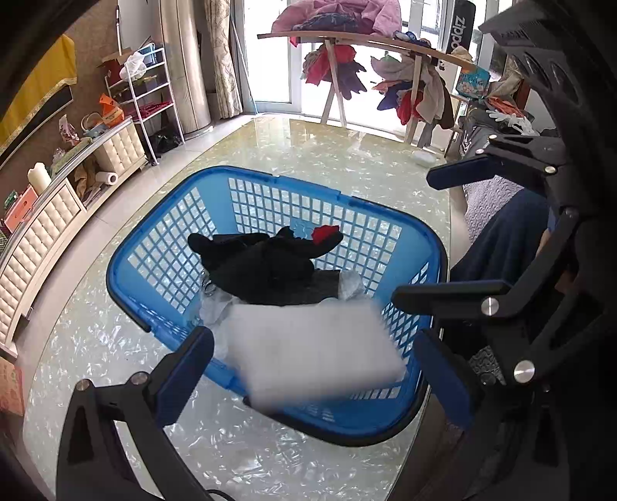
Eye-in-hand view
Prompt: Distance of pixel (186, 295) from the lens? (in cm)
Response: 25.1 cm.

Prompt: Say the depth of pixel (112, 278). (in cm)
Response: 14.5 cm.

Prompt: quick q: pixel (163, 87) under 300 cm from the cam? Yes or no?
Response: Yes.

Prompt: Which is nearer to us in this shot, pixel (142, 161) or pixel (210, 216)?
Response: Pixel (210, 216).

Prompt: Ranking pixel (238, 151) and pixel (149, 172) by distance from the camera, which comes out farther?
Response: Pixel (149, 172).

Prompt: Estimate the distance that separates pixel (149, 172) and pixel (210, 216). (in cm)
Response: 144.9 cm.

